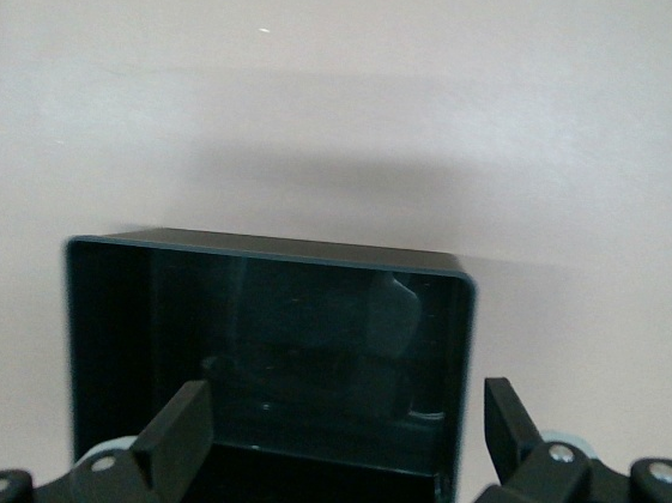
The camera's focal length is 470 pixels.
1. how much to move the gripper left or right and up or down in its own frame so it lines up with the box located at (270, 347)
Left by 9 centimetres; down by 10 centimetres
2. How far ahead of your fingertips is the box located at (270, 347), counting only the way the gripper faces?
28 centimetres
